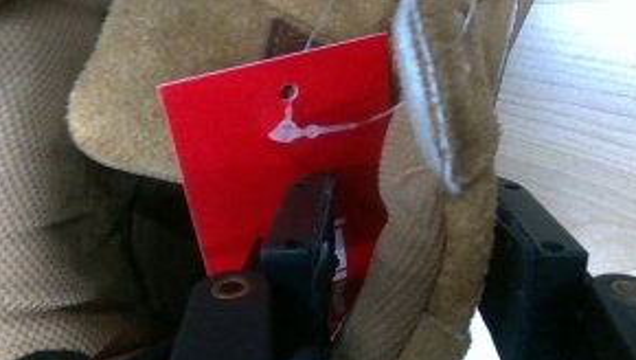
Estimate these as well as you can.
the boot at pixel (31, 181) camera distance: 12.5 cm
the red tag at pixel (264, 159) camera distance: 10.1 cm
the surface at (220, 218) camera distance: 10.5 cm
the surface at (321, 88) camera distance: 10.8 cm
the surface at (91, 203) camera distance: 13.5 cm
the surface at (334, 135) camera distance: 10.2 cm
